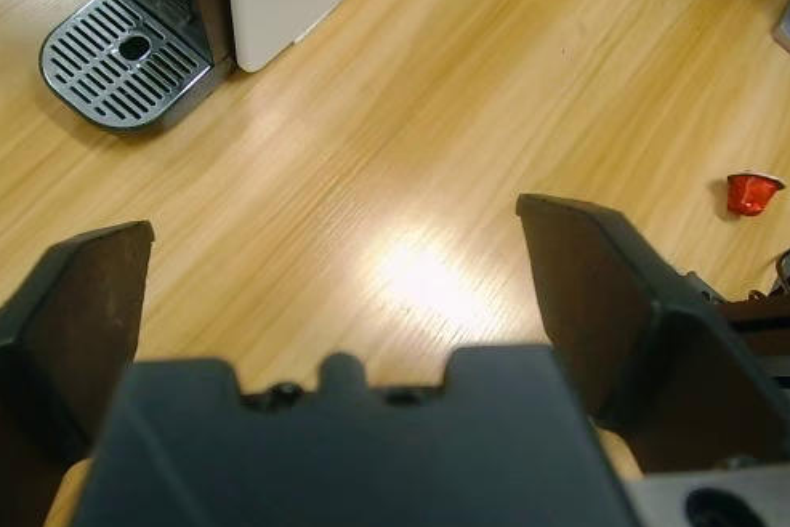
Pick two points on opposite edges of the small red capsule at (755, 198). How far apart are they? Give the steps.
Real size ≈ 3.0 cm
Opposite edges: (755, 173), (755, 215)
Apparent size = 215 − 173 = 42 px
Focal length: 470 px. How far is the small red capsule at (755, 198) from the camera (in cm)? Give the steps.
Distance = focal length × real size / apparent size = 470 × 3.0 / 42 = 33.6 cm
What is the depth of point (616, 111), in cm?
36.3
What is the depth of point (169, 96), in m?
0.29
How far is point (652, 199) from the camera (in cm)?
35.0
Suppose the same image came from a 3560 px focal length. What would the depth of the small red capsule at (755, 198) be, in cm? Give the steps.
Distance = focal length × real size / apparent size = 3560 × 3.0 / 42 = 254.3 cm
